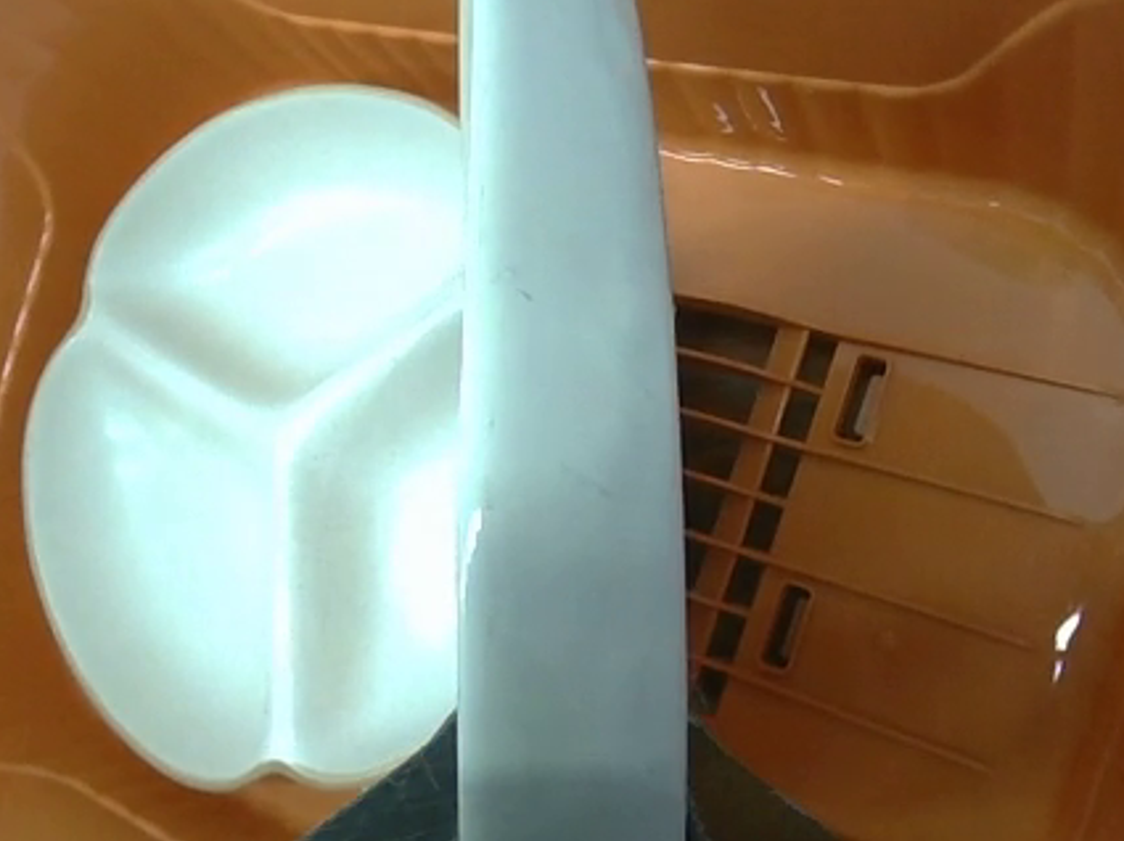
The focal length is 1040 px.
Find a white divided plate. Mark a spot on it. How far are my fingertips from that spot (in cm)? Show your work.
Where the fingertips would meet: at (580, 686), depth ≈ 14.9 cm
White divided plate: at (241, 450), depth ≈ 31.6 cm
Forward = object depth - fingertip depth = 31.6 - 14.9 = 16.7 cm
Right of the fingertips ≈ -10.4 cm
Down from the fingertips ≈ -5.1 cm
Straight-line distance = √(forward² + right² + down²) = √(16.7² + (-10.4)² + (-5.1)²) = 20.3 cm
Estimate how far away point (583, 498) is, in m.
0.08
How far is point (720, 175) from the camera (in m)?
0.30
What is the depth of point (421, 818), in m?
0.09
